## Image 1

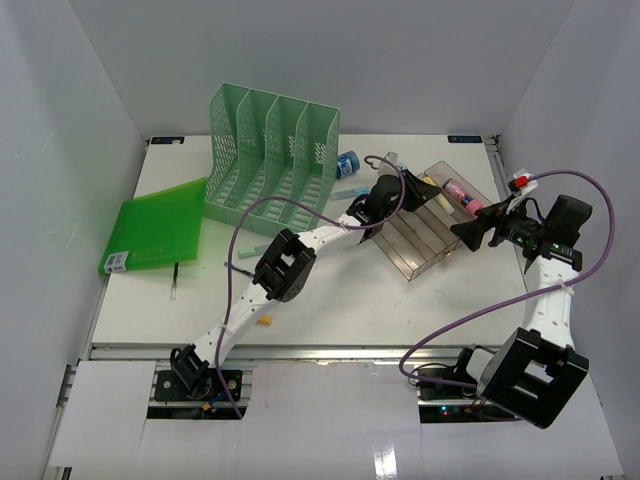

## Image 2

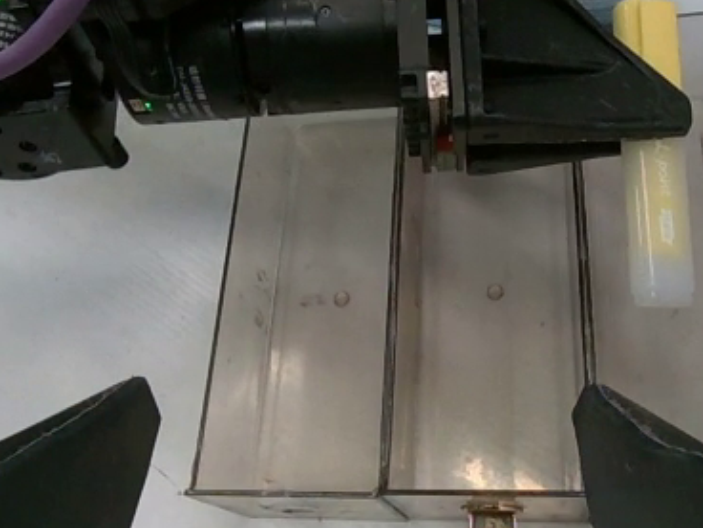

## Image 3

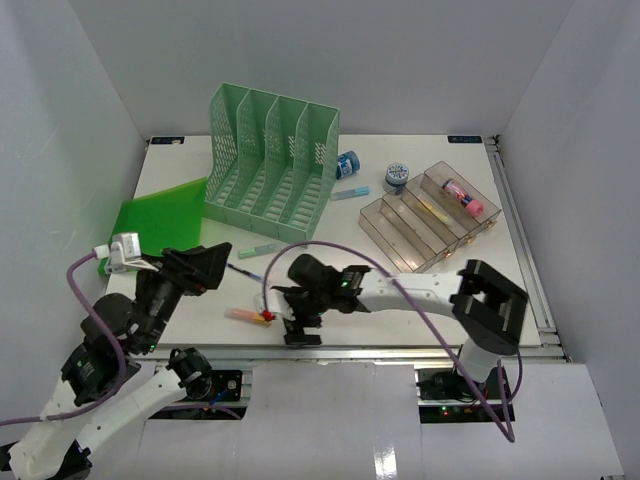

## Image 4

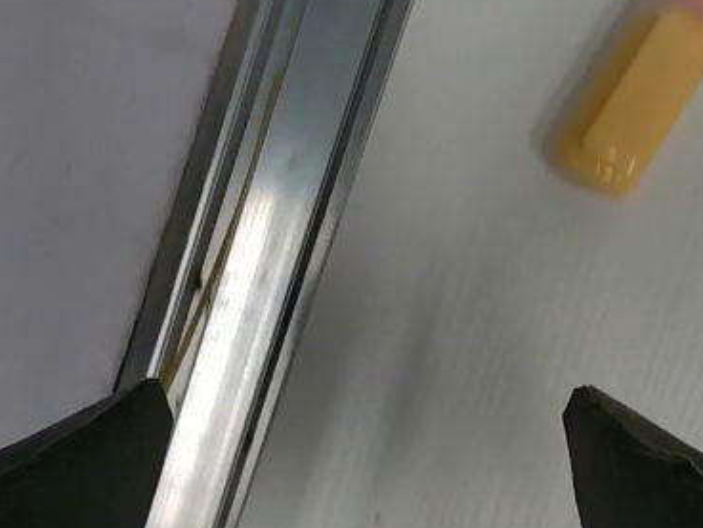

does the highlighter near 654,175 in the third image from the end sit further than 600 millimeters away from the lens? No.
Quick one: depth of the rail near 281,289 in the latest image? 206 millimeters.
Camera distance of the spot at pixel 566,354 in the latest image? 198 millimeters.
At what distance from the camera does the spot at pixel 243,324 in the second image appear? 381 millimeters.
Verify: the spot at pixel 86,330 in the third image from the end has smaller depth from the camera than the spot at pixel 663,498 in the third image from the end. No.
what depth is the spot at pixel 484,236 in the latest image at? 199 millimeters.
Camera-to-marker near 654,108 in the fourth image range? 180 millimeters.
